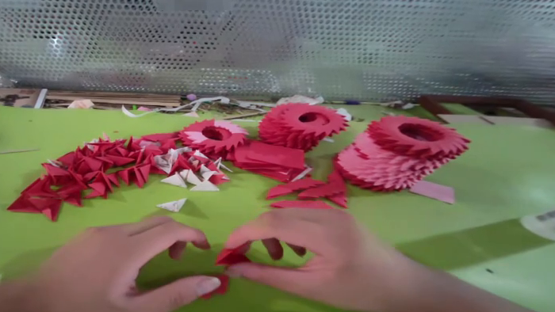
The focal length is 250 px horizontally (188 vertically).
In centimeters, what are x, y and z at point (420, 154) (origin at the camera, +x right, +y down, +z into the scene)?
(14.1, 0.1, 34.1)

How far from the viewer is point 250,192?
32.0cm

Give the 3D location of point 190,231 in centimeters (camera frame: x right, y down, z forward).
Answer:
(-6.2, 7.5, 17.6)

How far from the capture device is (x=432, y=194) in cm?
41.1

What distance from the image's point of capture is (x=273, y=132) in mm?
394

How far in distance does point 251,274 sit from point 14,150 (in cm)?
38.3

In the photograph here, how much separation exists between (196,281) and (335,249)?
0.294 ft

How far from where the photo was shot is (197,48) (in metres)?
0.701

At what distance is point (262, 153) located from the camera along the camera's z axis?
36.7 cm

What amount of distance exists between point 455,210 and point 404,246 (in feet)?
0.397

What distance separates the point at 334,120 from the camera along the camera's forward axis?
40.6 cm

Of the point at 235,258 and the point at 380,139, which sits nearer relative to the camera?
the point at 235,258

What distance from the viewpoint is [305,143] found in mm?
407

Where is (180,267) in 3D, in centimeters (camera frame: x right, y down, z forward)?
(-8.3, 13.5, 20.5)

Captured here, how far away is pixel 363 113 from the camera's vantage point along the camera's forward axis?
63.3 centimetres

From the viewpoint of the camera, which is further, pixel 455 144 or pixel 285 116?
pixel 285 116

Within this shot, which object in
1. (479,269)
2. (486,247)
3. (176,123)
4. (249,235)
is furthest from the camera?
(176,123)

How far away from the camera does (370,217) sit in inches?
13.44

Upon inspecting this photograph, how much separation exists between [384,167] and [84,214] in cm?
35.1

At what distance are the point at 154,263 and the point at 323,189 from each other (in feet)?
0.750

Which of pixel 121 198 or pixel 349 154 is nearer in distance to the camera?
pixel 121 198

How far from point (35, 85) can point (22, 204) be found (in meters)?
0.397

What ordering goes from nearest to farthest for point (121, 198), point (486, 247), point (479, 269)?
1. point (121, 198)
2. point (479, 269)
3. point (486, 247)
